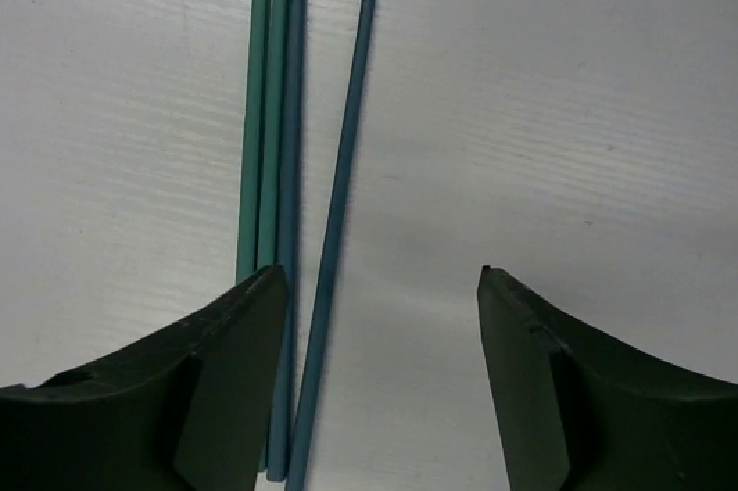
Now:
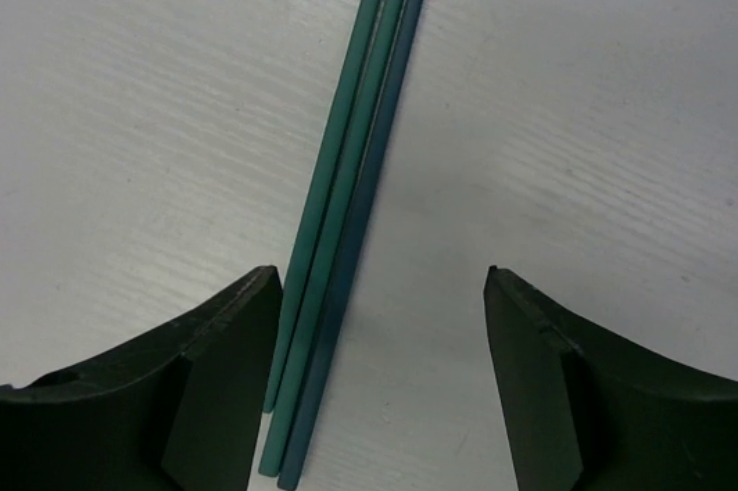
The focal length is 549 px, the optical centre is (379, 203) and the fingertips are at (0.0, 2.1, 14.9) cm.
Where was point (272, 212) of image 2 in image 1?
[213, 235]
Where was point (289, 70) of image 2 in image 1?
[201, 106]
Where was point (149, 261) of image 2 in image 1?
[112, 299]
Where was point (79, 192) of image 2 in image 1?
[38, 250]
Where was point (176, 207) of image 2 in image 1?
[127, 246]
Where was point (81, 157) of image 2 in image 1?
[34, 219]
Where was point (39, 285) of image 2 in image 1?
[19, 340]
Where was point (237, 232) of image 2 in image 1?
[186, 258]
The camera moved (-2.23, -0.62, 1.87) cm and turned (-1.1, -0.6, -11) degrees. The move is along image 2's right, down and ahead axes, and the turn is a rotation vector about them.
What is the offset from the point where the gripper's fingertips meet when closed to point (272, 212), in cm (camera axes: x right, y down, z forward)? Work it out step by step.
Same point in image 1: (213, 235)
Lens distortion: small
Without the rotation = (213, 235) rotated by (1.1, 0.6, 11) degrees = (217, 193)
Parallax in x = 217 − 272 = -55 px
Pixels from centre = 217 − 379 = -162 px
Depth = (focal length × move right − pixels from centre × move ahead) ÷ parallax = (549 × (-2.23) − (-162) × 1.87) ÷ (-55) = (-1224.27 − (-302.94)) ÷ (-55) = -921.33 ÷ (-55) = 16.8 cm
Right of the camera = (x − centre x) × depth ÷ focal length = (272 − 379) × 16.8 ÷ 549 = -3.3 cm
Down from the camera = (y − centre y) × depth ÷ focal length = (212 − 203) × 16.8 ÷ 549 = 0.3 cm
Offset = (right, down, depth) − fingertips = (-3.3, 0.3, 16.8) − (0.0, 2.1, 14.9) = (-3.3, -1.8, 1.9) cm
Between the fingers? no
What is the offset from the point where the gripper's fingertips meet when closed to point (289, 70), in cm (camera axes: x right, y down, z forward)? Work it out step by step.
Same point in image 1: (201, 106)
Lens distortion: small
Without the rotation = (201, 106) rotated by (1.1, 0.6, 11) degrees = (229, 64)
Parallax in x = 229 − 289 = -60 px
Pixels from centre = 229 − 379 = -150 px
Depth = (focal length × move right − pixels from centre × move ahead) ÷ parallax = (549 × (-2.23) − (-150) × 1.87) ÷ (-60) = (-1224.27 − (-280.5)) ÷ (-60) = -943.77 ÷ (-60) = 15.7 cm
Right of the camera = (x − centre x) × depth ÷ focal length = (289 − 379) × 15.7 ÷ 549 = -2.6 cm
Down from the camera = (y − centre y) × depth ÷ focal length = (70 − 203) × 15.7 ÷ 549 = -3.8 cm
Offset = (right, down, depth) − fingertips = (-2.6, -3.8, 15.7) − (0.0, 2.1, 14.9) = (-2.6, -5.9, 0.8) cm
Between the fingers? no
